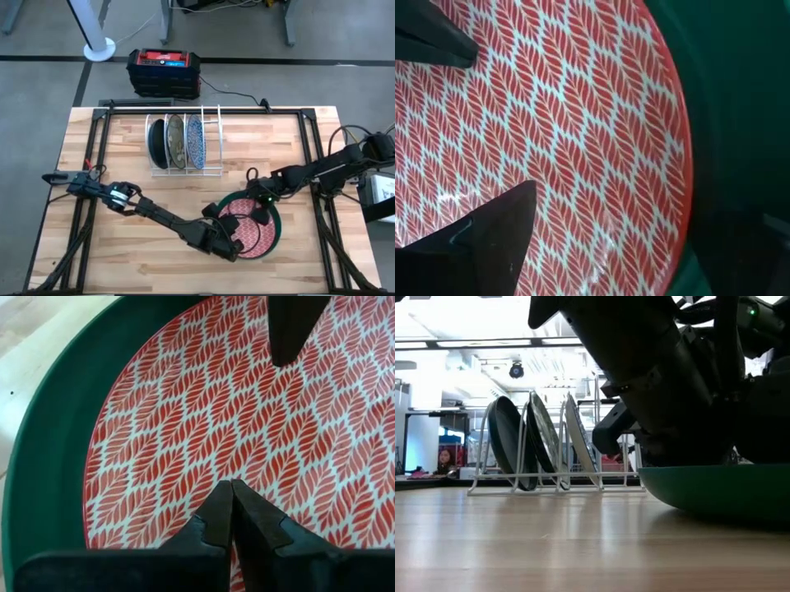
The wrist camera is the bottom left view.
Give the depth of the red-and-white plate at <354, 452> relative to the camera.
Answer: 116 millimeters
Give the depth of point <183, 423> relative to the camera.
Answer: 138 millimeters
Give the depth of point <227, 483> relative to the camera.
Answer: 102 millimeters
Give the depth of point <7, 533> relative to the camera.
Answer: 106 millimeters
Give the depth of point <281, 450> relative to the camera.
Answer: 122 millimeters
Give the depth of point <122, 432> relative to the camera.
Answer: 140 millimeters
